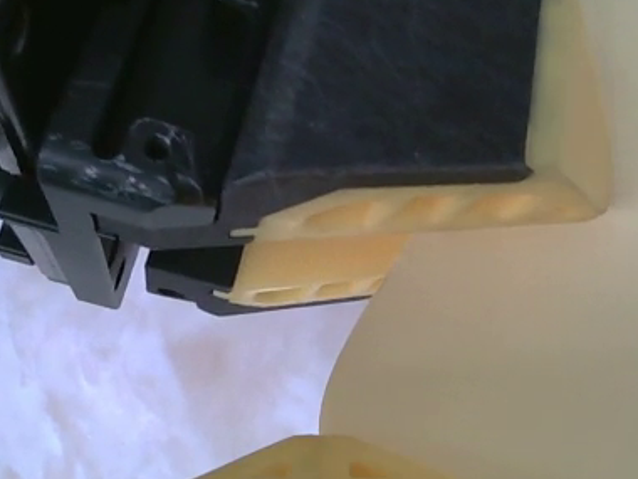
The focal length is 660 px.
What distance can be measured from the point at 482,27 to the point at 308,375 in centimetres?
11.9

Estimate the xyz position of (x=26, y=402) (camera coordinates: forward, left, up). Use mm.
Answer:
(242, 107, -60)

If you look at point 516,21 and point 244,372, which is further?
point 244,372

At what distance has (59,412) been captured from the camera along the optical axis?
0.760 feet

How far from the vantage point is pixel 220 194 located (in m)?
0.084

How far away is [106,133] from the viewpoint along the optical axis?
3.22 inches

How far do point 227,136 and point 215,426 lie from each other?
0.136 m

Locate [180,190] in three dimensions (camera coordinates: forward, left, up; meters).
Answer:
(0.082, 0.017, 0.006)

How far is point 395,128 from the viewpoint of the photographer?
0.084 m

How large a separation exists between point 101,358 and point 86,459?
0.108ft

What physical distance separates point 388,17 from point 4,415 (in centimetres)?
22.6

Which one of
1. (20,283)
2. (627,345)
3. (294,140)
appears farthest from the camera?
(20,283)

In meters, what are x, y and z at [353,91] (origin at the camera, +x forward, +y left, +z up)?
(0.081, -0.004, 0.018)

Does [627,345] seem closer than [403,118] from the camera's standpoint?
No

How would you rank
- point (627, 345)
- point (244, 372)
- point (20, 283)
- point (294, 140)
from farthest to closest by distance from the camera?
point (20, 283) > point (244, 372) > point (627, 345) > point (294, 140)

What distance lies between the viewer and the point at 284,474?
80 millimetres

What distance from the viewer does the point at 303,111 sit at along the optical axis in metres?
0.079

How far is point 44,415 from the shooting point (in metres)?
0.235

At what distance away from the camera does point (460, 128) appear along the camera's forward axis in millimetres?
88

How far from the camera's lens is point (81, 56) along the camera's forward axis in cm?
8.1

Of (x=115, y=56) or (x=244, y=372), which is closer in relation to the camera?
(x=115, y=56)
